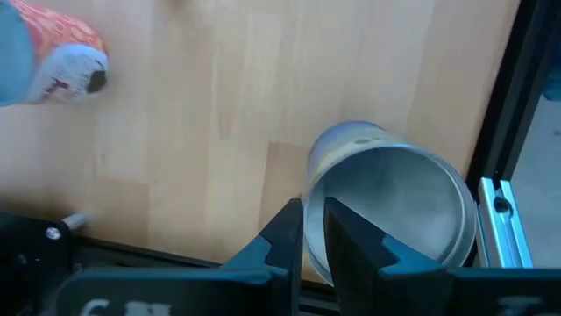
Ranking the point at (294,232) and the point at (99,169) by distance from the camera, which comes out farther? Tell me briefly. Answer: The point at (99,169), by depth.
